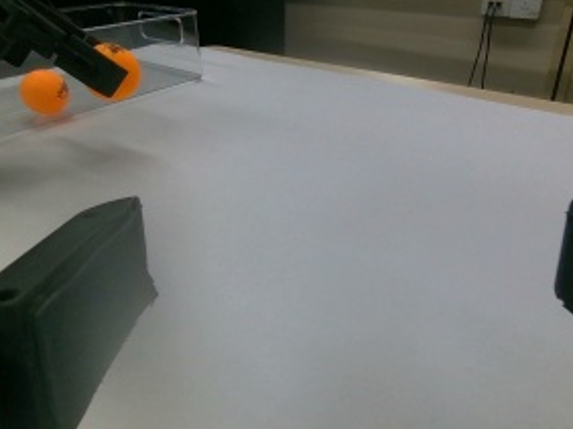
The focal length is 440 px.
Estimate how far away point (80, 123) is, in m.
0.41
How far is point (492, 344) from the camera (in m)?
0.18
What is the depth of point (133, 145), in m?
0.36
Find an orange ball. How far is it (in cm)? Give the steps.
Location: (43, 88)
Endpoints: (43, 70), (43, 114)
Size in the image = 114 - 70 = 44 px
Actual size ≈ 3.9 cm
Depth = focal length * actual size / size in the image = 440 * 3.9 / 44 = 39.0 cm
